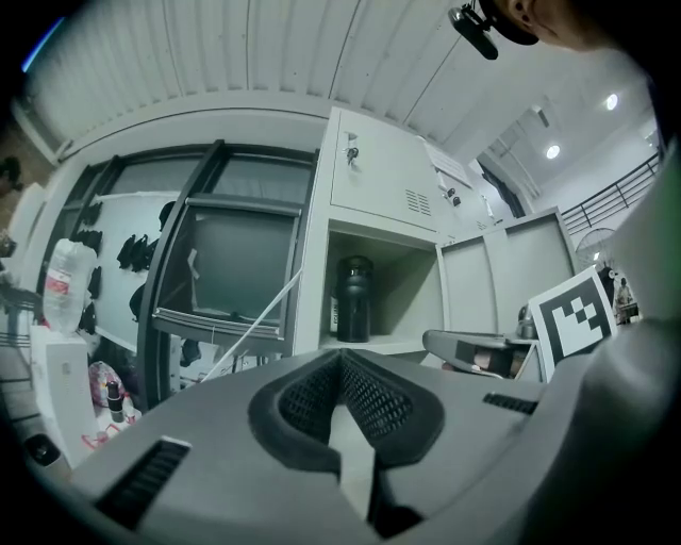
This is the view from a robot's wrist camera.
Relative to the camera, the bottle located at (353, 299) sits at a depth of 33.8 cm.
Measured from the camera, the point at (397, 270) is 52.0 cm away.
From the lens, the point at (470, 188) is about 49.7 cm away.
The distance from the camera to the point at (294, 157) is 134.8 cm.
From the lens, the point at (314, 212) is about 26.9 cm away.
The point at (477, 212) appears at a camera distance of 45.4 cm.
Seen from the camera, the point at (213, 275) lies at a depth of 101.1 cm.
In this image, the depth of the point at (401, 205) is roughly 33.7 cm.
